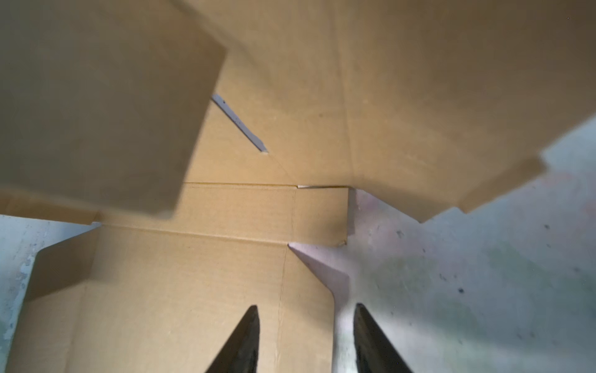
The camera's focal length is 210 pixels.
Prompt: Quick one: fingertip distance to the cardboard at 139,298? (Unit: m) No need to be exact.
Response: Approximately 0.17 m

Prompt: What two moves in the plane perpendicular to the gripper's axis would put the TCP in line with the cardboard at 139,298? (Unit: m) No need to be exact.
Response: 0.14 m to the left and 0.07 m down

